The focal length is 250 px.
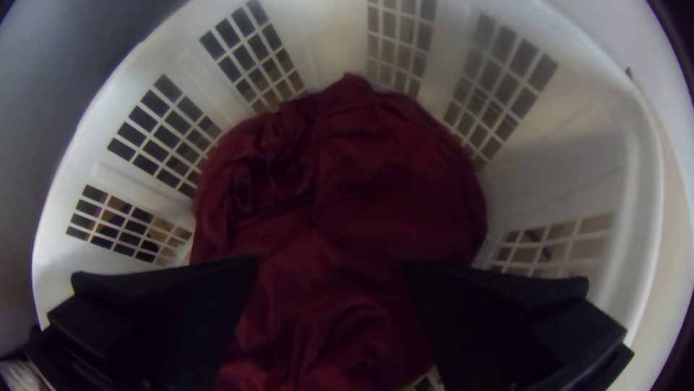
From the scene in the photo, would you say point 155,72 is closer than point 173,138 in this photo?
Yes

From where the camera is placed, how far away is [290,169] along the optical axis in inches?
11.46

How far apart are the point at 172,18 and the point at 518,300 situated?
0.309m

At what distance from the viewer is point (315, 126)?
30.3 cm

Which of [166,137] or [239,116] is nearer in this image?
[166,137]

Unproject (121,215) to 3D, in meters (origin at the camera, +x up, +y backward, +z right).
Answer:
(-0.019, -0.236, -0.265)

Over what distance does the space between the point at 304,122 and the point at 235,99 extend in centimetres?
9.6

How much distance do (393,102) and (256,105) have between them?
0.597ft

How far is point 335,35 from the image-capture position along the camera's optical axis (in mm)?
273

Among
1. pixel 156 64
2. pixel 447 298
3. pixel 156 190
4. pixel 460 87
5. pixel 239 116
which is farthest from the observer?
pixel 239 116

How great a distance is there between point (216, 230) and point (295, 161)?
12.7 centimetres

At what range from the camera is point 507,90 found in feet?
0.580

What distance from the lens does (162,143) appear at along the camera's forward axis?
0.241 meters

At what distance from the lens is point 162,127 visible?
22.9 centimetres

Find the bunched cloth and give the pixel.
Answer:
(391, 174)

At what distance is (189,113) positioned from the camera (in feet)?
0.808

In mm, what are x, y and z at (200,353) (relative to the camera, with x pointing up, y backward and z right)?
(-48, -60, -40)

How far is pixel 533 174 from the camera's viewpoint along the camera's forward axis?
195 millimetres
